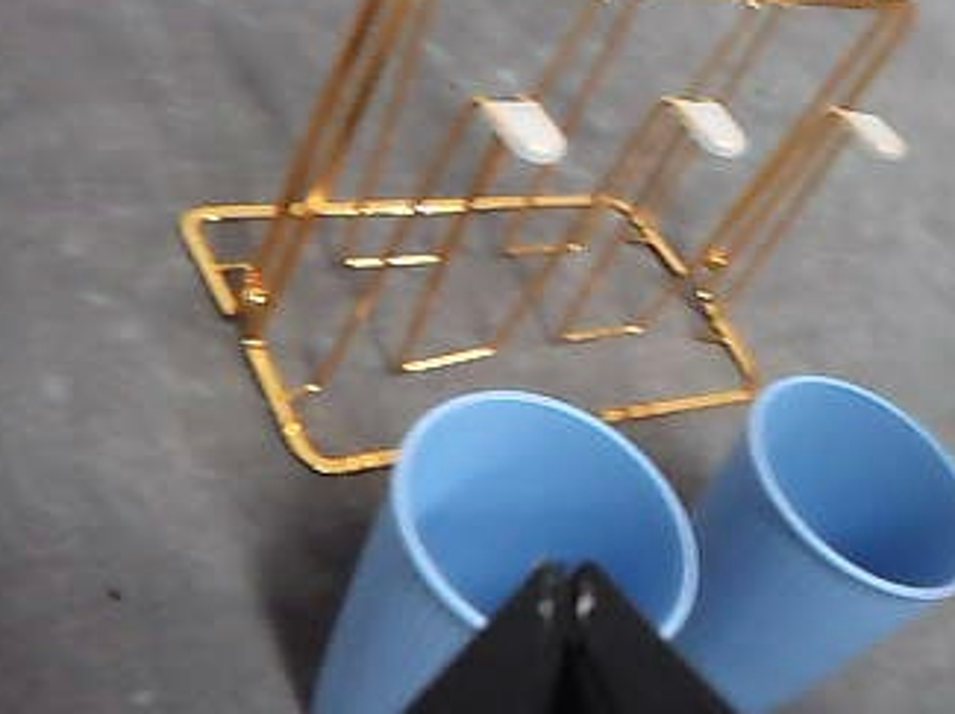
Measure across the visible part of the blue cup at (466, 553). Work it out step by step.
Actual size ≈ 9.1 cm
Edge pixels: (344, 601), (662, 479)
Size in the image = √((662 − 344)² + (601 − 479)²) = 341 px
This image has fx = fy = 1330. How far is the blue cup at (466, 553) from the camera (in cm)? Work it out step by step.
Distance = focal length × actual size / size in the image = 1330 × 9.1 / 341 = 35.5 cm
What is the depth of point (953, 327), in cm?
70.2
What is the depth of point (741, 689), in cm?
42.7
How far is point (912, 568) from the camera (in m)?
0.43
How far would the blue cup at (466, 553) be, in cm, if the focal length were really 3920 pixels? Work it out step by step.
Distance = focal length × actual size / size in the image = 3920 × 9.1 / 341 = 104.6 cm
